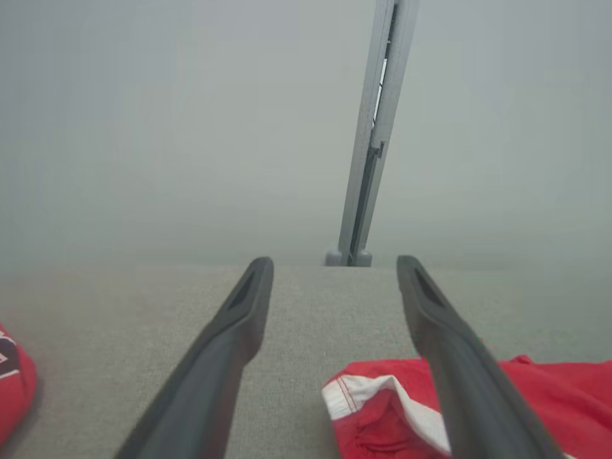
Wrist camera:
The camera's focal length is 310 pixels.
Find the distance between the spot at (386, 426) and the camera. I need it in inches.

7.7

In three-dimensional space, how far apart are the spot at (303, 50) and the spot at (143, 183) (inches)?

15.6

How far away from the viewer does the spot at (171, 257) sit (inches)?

29.0

